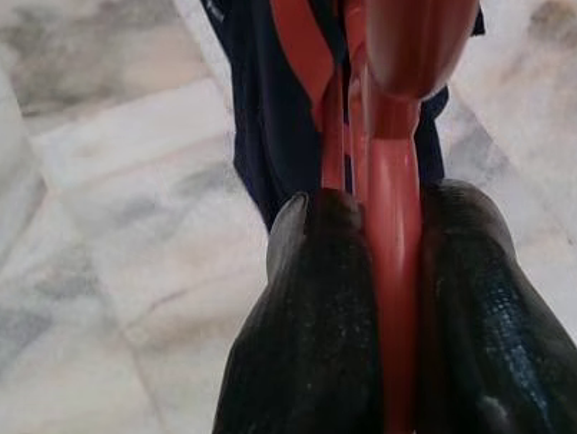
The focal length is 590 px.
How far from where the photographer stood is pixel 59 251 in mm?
931

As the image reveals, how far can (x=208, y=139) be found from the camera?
95.1cm

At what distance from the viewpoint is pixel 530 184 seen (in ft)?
2.793

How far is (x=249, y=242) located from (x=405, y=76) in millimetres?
823

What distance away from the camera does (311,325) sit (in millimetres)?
61

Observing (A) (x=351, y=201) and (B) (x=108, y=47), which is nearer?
(A) (x=351, y=201)

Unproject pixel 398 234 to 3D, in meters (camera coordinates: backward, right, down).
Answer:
(-0.077, 0.015, 0.002)

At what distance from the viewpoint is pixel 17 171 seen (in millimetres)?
993

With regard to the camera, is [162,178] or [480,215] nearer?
[480,215]

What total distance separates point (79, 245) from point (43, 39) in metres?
0.415

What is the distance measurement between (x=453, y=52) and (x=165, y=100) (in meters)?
0.969

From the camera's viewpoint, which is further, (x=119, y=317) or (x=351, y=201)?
(x=119, y=317)

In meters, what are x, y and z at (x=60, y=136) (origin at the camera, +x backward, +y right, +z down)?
(-1.000, -0.377, -0.135)

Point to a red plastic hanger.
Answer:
(394, 164)

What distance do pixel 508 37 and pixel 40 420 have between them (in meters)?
0.921

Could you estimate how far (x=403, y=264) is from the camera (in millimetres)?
75

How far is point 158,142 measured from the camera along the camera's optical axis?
3.165 feet

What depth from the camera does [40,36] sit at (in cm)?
108.1
